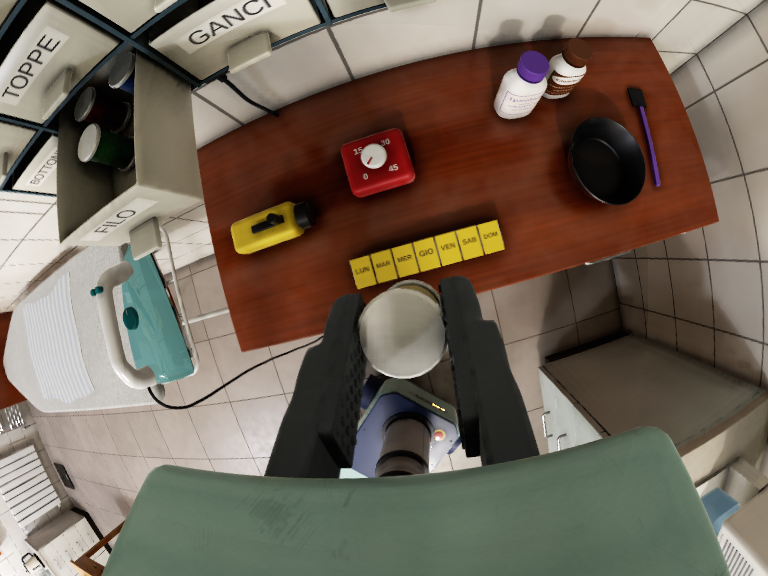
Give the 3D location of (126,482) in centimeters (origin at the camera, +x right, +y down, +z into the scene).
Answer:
(-200.2, 151.3, 176.1)

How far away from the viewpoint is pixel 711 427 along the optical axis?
17.42 inches

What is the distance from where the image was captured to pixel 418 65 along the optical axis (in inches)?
17.42

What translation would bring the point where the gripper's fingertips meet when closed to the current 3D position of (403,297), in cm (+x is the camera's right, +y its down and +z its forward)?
(-0.2, 0.5, -3.6)

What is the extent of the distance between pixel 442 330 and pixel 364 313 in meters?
0.024

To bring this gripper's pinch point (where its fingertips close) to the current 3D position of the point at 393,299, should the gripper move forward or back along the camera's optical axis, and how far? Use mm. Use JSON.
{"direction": "back", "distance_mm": 36}

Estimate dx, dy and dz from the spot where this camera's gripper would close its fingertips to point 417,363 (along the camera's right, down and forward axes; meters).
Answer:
(0.002, 0.025, -0.035)

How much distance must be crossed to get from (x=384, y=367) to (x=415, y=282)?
4.7 centimetres

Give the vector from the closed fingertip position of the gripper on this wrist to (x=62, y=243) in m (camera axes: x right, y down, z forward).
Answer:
(-0.219, -0.027, 0.013)

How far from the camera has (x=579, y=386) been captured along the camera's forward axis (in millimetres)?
916

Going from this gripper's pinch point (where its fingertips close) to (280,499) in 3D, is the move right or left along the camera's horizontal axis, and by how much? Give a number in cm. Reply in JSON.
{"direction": "left", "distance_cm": 2.2}

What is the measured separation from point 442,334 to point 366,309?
2.4cm

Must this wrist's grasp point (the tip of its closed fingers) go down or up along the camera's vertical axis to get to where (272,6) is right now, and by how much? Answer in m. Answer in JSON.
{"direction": "up", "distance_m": 0.163}

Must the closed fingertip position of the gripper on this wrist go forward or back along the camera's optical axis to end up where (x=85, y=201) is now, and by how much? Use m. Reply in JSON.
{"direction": "forward", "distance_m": 0.038}

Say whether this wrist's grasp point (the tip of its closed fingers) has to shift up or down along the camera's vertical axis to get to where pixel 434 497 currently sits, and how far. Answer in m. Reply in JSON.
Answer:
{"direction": "down", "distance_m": 0.028}

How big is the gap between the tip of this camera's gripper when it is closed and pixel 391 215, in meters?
0.349

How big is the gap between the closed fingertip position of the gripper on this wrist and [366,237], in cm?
35.1

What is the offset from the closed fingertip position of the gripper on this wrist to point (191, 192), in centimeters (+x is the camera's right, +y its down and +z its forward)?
(-12.7, -5.6, 4.4)

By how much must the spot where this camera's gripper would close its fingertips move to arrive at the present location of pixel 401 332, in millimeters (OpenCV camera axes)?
(-3, 16, -35)

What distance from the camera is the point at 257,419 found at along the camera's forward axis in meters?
1.494
